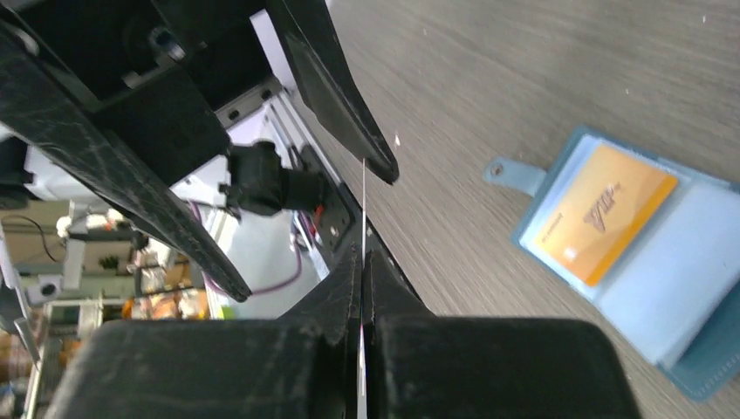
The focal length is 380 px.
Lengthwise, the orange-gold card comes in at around 0.09 m.
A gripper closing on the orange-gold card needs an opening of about 0.05 m.
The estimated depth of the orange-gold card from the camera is 0.25 m.
